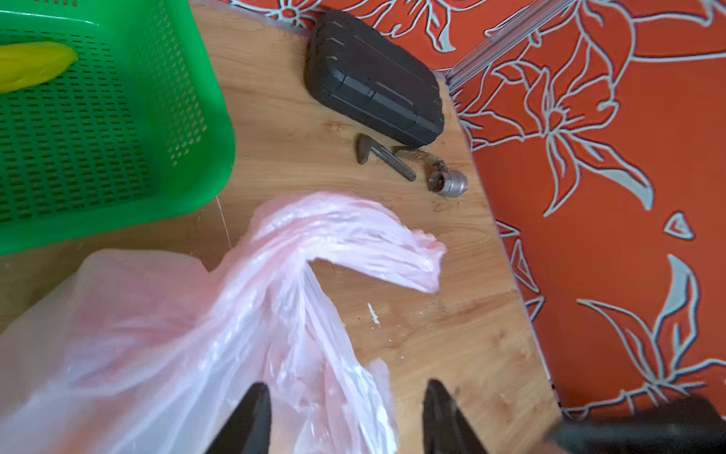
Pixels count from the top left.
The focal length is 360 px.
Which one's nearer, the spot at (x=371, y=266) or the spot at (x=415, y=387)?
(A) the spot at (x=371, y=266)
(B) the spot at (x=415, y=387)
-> (A)
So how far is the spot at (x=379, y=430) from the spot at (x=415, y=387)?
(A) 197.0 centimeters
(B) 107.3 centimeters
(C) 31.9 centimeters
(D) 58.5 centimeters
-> (C)
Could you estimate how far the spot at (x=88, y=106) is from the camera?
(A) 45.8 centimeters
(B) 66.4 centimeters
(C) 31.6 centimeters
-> (C)
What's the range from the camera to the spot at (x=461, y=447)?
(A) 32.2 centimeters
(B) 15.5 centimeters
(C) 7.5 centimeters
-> (C)
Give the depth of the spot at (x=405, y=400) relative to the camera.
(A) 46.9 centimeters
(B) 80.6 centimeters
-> (A)
